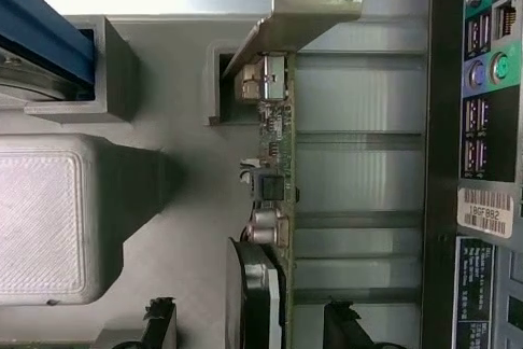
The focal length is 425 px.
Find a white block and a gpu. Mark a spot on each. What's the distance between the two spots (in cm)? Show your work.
White block: pixel (17, 219), depth ≈ 6.7 cm
Gpu: pixel (270, 192), depth ≈ 13.8 cm
Gap in the image plane ≈ 4.8 cm
Depth gap = 13.8 - 6.7 = 7.1 cm
Total distance = √(gap in the image plane² + depth gap²) = √(4.8² + 7.1²) = 8.6 cm
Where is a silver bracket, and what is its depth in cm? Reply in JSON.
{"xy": [298, 9], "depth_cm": 8.6}
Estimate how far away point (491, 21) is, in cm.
17.3
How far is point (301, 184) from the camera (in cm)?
21.5
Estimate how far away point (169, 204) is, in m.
0.21
